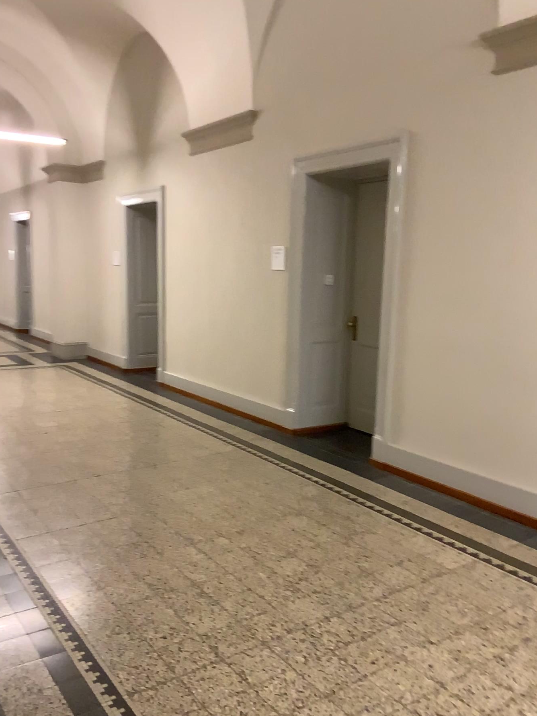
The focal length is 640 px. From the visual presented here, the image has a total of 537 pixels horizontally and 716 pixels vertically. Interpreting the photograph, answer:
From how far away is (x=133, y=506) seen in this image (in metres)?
4.11

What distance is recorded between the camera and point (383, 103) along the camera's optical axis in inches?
188

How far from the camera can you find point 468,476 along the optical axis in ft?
14.2

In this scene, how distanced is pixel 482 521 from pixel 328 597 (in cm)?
142

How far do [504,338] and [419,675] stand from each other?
2.30 m

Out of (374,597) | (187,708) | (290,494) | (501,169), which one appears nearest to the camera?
(187,708)

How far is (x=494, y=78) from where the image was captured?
4.04 m

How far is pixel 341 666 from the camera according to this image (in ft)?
8.28

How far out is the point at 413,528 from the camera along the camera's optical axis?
12.7 feet

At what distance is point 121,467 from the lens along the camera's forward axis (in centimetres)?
490

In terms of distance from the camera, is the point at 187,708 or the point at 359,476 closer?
the point at 187,708

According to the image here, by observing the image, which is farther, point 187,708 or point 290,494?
point 290,494

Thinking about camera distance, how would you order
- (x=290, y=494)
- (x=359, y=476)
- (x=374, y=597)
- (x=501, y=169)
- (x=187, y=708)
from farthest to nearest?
1. (x=359, y=476)
2. (x=290, y=494)
3. (x=501, y=169)
4. (x=374, y=597)
5. (x=187, y=708)

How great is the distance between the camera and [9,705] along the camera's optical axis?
2.23m

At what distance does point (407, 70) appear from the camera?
461 cm

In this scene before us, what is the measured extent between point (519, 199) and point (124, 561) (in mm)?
3125

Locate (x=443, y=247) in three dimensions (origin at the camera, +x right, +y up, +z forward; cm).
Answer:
(122, 77, 446)

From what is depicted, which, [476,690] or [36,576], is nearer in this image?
[476,690]

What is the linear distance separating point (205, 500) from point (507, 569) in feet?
6.23

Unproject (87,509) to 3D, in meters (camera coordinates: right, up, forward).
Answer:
(-1.14, -0.96, 4.04)

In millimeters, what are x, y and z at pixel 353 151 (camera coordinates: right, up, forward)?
(656, 1600, 4947)

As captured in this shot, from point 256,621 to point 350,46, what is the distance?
4.25 metres

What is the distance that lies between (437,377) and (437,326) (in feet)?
1.20
